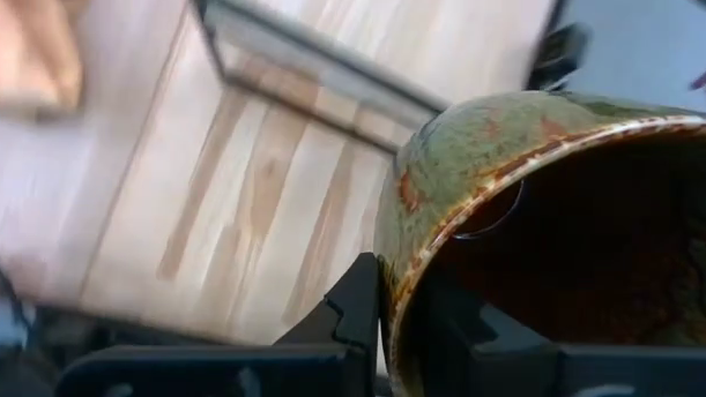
From this vantage point, how far off is point column 636, row 122? A rough figure will do.
I'd say 3 inches.

From this vantage point, how far off is point column 514, row 251? A rough figure will do.
I'd say 6 inches.

From this vantage point, how far off is point column 232, row 312? A rough figure will do.
I'd say 15 inches.

From this vantage point, how far off is point column 164, row 127? A rough figure will do.
I'd say 14 inches.

From this vantage point, how far off is point column 6, row 338? A rough figure will do.
I'd say 12 inches.

From this vantage point, how far off is point column 521, row 230? A rough figure will do.
I'd say 7 inches.

From point column 6, row 338, how far is point column 232, row 312? A rough figure will do.
Around 7 inches.

Judge whether point column 473, row 372 lies more than 1 inch away from the camera. Yes or no?
Yes.

